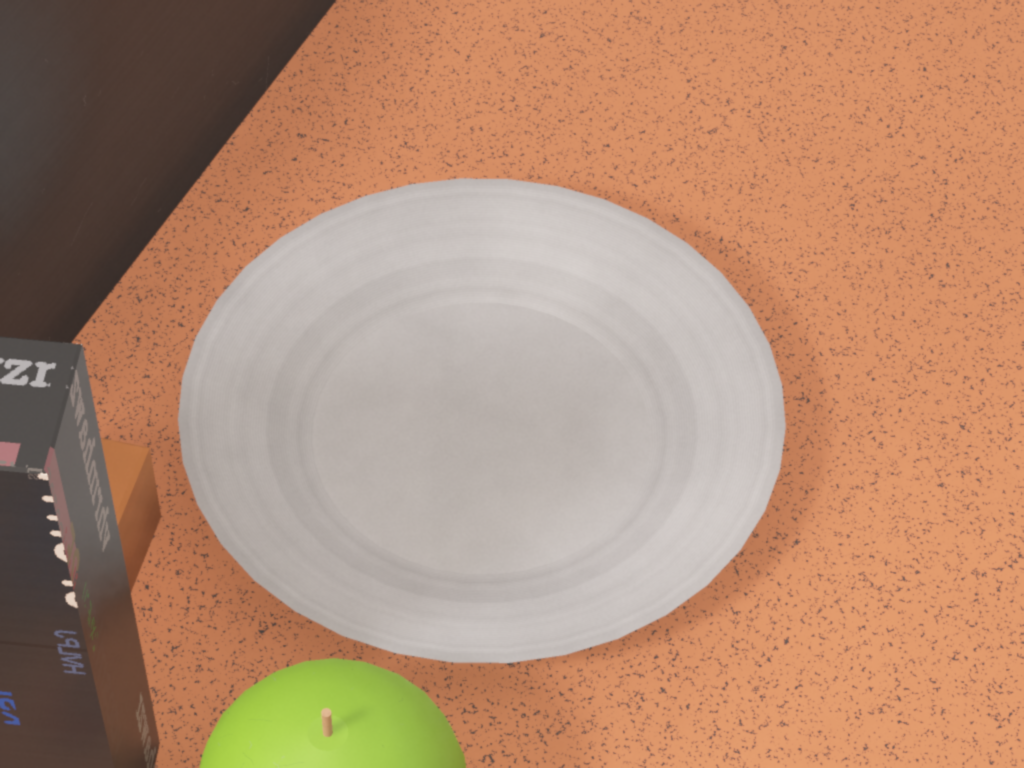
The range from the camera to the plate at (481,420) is seventy-five centimetres.
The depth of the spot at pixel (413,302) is seventy-seven centimetres.
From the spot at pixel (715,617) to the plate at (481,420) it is ten centimetres.
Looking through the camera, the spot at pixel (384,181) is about eighty-one centimetres away.
